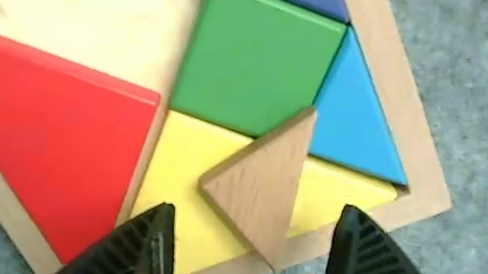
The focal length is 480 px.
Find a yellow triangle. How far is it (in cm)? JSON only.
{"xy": [176, 181], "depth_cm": 13.3}
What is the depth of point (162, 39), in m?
0.127
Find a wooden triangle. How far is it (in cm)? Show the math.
Location: (262, 185)
Endpoints: (210, 169), (297, 189)
Span in the image = sqrt((297 - 210)^2 + (189 - 169)^2) = 89 px
Actual span: about 2.3 cm
Distance = focal length * actual span / span in the image = 480 * 2.3 / 89 = 12.4 cm
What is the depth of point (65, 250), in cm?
14.2
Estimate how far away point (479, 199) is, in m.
0.145
